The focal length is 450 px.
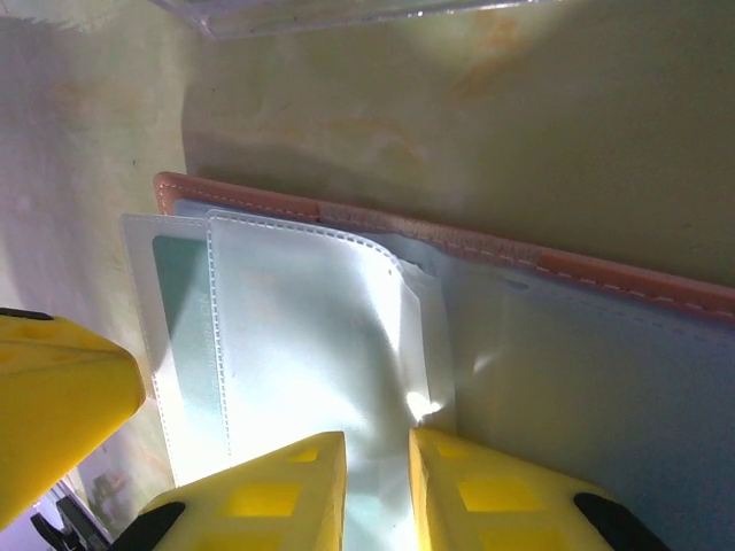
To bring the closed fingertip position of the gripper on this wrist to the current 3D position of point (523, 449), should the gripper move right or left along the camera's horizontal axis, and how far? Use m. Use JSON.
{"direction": "right", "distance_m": 0.025}

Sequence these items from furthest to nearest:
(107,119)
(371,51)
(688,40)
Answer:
1. (107,119)
2. (371,51)
3. (688,40)

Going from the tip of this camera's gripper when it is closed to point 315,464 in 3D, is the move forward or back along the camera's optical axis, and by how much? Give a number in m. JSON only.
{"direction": "back", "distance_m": 0.018}

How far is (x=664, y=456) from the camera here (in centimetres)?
6.4

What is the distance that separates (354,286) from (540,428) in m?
0.04

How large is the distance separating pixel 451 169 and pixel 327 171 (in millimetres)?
28

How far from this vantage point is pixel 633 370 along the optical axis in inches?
2.48

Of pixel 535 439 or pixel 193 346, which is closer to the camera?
pixel 535 439

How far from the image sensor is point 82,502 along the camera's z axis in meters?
0.39

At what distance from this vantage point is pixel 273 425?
0.11 meters

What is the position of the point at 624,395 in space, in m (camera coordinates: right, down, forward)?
(0.037, 0.017, 0.065)

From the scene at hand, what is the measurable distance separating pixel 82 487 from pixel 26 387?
356 mm

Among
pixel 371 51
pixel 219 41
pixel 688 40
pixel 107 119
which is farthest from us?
pixel 107 119

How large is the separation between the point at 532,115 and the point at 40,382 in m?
0.11

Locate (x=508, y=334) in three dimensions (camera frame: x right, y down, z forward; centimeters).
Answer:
(2.2, 1.0, 7.3)

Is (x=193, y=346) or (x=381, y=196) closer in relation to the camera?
(x=381, y=196)

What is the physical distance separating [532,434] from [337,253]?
0.153 ft

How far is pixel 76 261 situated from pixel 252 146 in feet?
0.48

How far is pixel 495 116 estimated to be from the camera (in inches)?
2.58

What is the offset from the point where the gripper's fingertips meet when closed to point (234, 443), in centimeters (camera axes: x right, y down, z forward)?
(-4.0, 1.0, 3.1)

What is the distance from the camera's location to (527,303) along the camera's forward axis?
0.07 meters

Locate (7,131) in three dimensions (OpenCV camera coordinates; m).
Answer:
(-0.167, -0.067, 0.204)

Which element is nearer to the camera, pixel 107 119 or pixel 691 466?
pixel 691 466

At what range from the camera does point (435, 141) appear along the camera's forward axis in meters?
0.07

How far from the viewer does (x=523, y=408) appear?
2.99 inches

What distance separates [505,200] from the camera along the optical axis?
68 mm

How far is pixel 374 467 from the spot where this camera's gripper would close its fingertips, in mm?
10
